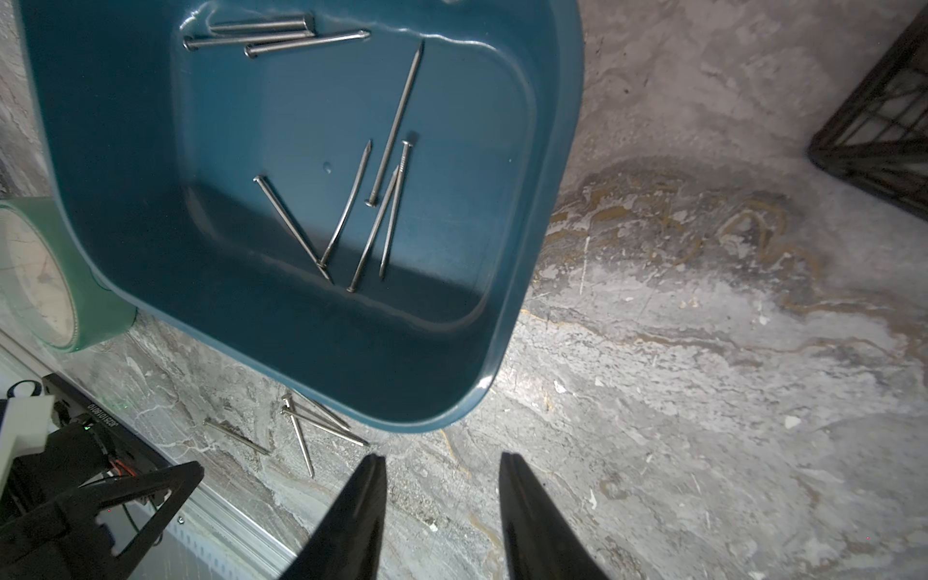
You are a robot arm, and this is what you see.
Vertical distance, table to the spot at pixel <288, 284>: 0.9 in
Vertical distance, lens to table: 8.0 in
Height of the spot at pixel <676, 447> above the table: 0.0 in
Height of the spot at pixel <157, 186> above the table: 1.3 in
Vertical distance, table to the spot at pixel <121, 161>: 2.0 in
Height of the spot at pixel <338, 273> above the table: 0.6 in
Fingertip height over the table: 5.2 in
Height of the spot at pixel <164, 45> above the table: 0.6 in
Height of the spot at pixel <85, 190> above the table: 2.9 in
